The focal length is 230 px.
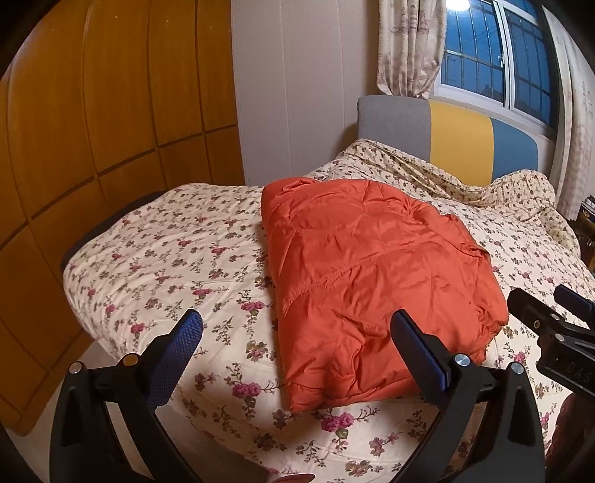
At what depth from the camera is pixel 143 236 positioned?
503 mm

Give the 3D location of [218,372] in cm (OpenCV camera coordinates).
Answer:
(-9.0, 14.1, 22.3)

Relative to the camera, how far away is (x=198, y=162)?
51.65 inches

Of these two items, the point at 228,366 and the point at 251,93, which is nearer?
the point at 228,366

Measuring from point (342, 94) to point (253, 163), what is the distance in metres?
0.897

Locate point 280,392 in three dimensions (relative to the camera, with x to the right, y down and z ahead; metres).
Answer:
(-0.018, 0.151, 0.207)

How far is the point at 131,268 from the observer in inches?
15.43

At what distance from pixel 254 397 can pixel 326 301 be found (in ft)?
0.431

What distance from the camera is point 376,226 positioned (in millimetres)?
249

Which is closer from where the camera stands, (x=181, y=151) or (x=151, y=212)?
(x=151, y=212)

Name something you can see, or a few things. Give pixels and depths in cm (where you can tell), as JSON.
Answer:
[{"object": "wooden wardrobe", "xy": [93, 111]}, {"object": "floral bed cover", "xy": [174, 256], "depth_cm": 42.8}, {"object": "orange puffy jacket", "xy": [367, 275], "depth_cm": 20.8}]

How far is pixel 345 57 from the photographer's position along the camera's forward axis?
3.419 ft

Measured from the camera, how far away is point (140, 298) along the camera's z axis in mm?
319

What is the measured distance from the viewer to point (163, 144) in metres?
1.013

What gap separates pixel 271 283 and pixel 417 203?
259mm

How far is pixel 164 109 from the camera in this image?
0.931 meters

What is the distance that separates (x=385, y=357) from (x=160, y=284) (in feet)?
1.212

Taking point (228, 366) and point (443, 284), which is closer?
point (443, 284)
